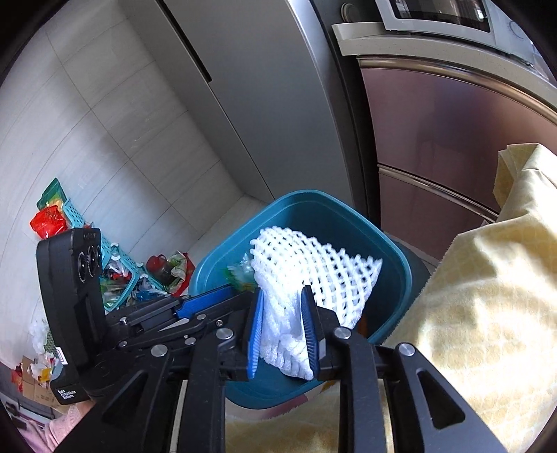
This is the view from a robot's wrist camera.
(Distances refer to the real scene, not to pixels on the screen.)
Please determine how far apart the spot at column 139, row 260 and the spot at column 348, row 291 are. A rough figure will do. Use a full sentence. The actual distance between the spot at column 139, row 260 and the spot at column 348, row 291 is close to 1337 mm.
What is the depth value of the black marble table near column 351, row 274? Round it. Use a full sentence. I can't answer that: there isn't a black marble table in the photo.
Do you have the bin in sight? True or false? true
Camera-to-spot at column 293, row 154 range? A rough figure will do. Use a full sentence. The spot at column 293, row 154 lies at roughly 677 mm from the camera.
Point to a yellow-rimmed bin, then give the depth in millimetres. I can't see the yellow-rimmed bin here.
